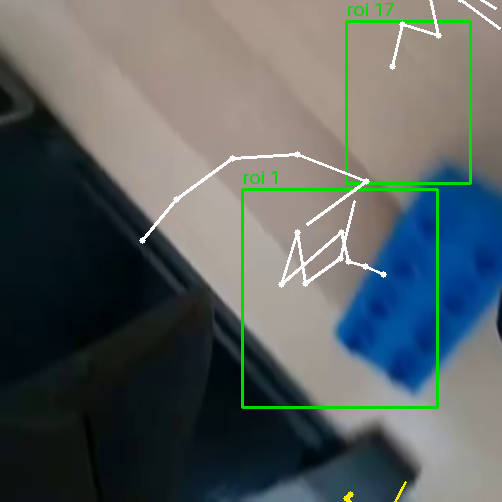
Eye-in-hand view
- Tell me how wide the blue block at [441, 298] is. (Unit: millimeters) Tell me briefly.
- My estimate is 34 millimeters.
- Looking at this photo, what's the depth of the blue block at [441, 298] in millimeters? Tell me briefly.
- 148 millimeters or so.
